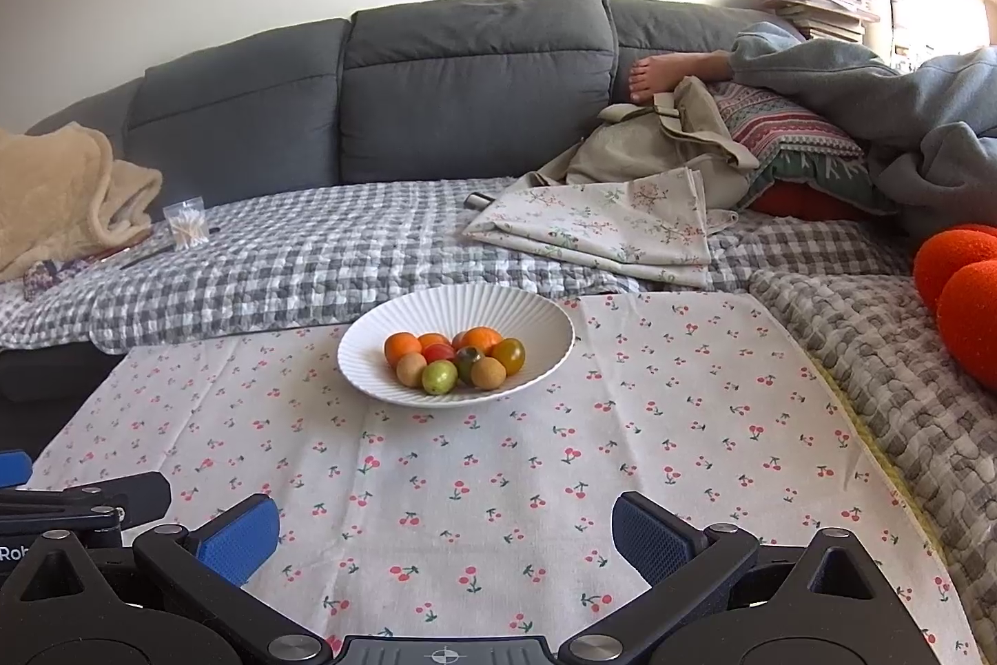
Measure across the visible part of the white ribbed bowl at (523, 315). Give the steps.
True span: about 21.7 cm
Edge pixels: (337, 358), (574, 332)
Span in pixels = sqrt((574 - 337)^2 + (358 - 332)^2) = 238 px
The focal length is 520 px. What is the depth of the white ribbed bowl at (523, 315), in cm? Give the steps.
Distance from the camera = focal length * true span / span in pixels = 520 * 21.7 / 238 = 47.4 cm
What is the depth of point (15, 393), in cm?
72.1
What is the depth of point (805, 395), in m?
0.369
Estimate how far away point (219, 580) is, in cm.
7.0
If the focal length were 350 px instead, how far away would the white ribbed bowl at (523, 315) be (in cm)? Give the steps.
Distance from the camera = focal length * true span / span in pixels = 350 * 21.7 / 238 = 31.9 cm
